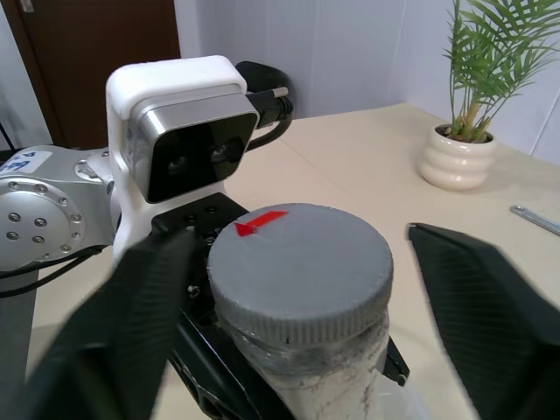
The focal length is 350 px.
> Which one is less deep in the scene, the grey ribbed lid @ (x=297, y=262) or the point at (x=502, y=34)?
the grey ribbed lid @ (x=297, y=262)
